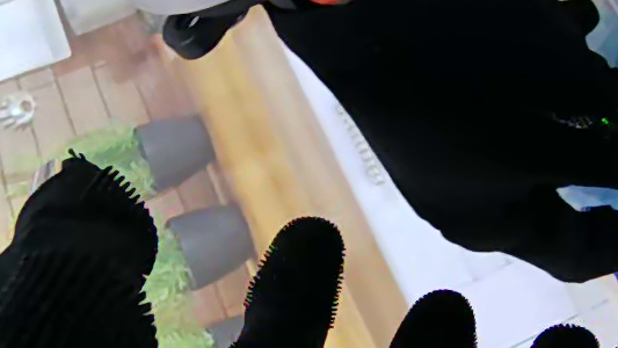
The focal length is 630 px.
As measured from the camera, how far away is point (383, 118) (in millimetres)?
152

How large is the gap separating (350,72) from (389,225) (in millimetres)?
318

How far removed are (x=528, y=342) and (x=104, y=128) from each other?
34.4 cm

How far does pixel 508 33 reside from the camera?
0.131 m

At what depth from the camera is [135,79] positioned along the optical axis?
511mm

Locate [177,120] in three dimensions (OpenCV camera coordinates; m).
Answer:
(-0.099, -0.041, 0.496)

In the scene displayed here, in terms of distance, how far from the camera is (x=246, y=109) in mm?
496

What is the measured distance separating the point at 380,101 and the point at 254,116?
35.1 cm

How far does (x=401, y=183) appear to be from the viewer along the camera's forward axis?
0.558 ft

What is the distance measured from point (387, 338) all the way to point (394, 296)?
1.14 inches

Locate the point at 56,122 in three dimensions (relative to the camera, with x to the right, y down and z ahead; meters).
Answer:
(-0.190, -0.039, 0.495)

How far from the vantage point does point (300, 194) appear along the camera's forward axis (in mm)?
468

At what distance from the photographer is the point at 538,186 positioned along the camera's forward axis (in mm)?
158

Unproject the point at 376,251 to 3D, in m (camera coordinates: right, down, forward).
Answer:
(0.049, 0.055, 0.449)

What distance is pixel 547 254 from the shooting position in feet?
0.612

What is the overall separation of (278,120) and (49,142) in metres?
0.171

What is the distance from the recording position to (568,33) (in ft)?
0.435

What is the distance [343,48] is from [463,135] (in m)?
0.034
